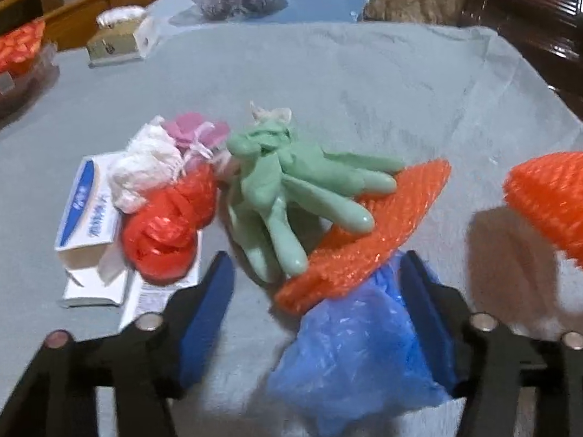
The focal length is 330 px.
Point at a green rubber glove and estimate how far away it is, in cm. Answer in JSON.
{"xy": [293, 190], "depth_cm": 18.4}
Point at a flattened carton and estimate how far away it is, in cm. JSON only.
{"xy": [90, 212], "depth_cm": 19.9}
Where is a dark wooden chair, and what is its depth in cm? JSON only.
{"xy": [558, 1], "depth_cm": 122.9}
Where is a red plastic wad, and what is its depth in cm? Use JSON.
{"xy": [163, 228], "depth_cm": 17.9}
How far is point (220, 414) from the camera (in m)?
0.137
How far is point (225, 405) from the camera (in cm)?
14.1
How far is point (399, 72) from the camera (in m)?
0.398
